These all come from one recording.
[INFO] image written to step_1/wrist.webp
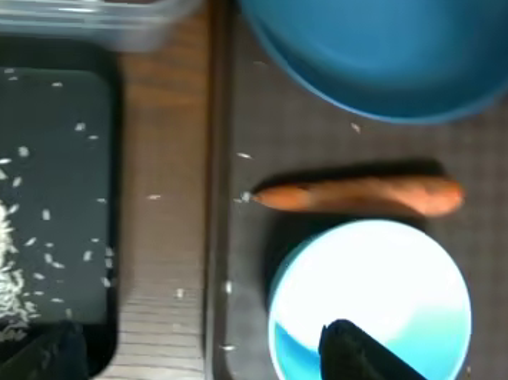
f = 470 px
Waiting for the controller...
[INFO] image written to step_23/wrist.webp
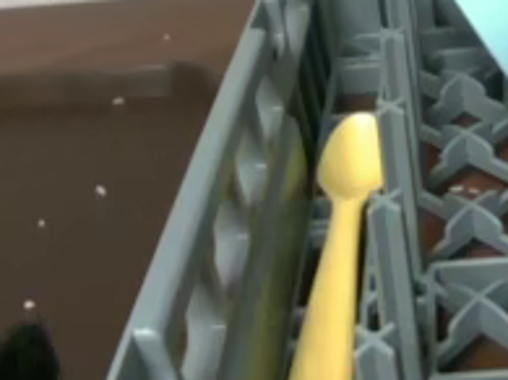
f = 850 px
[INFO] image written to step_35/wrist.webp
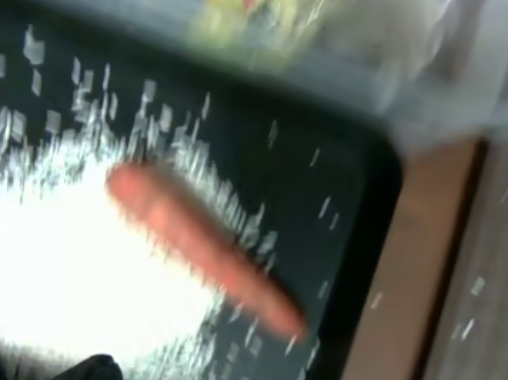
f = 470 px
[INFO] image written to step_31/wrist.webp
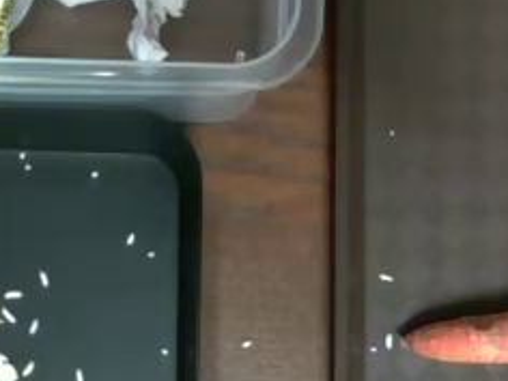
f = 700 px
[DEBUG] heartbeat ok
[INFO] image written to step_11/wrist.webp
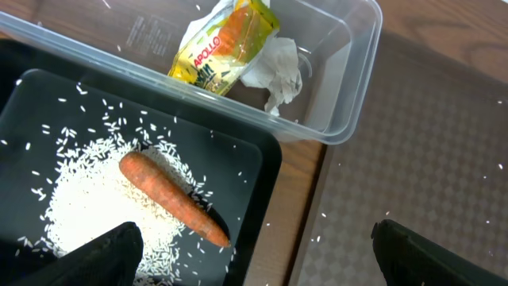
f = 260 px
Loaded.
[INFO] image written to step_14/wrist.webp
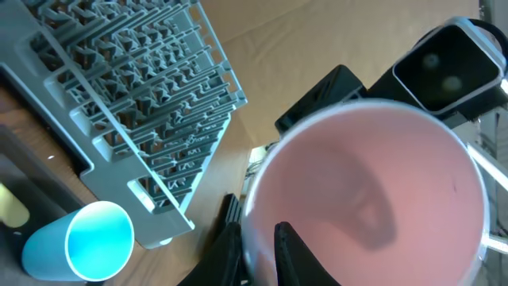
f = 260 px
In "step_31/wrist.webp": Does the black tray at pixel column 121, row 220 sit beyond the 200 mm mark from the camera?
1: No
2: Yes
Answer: 2
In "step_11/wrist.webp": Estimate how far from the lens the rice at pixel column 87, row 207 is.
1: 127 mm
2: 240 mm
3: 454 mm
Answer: 2
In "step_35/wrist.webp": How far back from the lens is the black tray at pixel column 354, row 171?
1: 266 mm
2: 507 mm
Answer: 1
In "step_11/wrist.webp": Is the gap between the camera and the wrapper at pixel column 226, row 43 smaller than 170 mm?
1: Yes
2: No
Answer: 2
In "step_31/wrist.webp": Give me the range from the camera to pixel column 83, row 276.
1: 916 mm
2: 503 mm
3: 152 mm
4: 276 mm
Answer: 4
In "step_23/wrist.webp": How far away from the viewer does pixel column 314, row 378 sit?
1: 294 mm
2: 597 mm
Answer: 1
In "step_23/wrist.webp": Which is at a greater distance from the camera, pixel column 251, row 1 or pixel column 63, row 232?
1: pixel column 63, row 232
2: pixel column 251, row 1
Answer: 2
